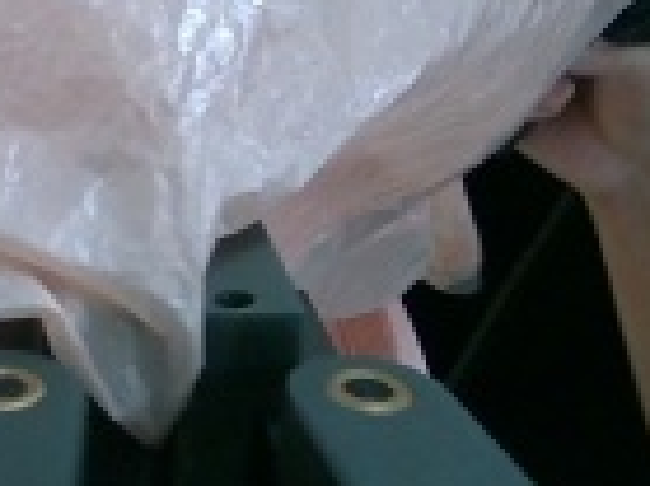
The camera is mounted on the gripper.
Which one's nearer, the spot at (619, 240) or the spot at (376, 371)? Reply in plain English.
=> The nearer one is the spot at (376, 371).
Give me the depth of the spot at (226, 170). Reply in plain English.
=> The camera is 99 mm from the spot at (226, 170).
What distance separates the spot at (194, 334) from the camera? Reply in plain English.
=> That's 86 mm.
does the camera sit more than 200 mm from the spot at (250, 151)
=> no
